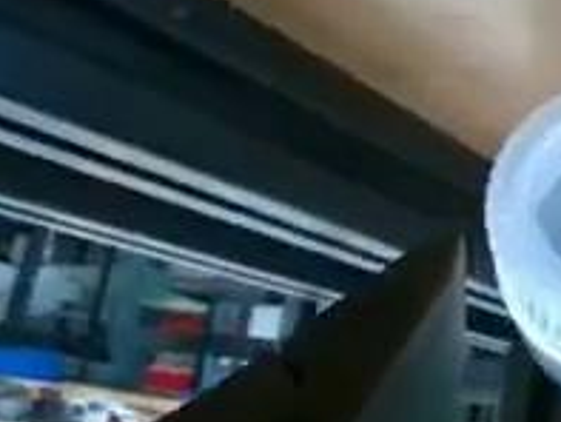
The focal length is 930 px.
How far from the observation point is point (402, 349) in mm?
74

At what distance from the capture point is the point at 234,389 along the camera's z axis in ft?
0.233

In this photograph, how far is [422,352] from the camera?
0.080 metres

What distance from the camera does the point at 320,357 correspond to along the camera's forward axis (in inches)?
2.92
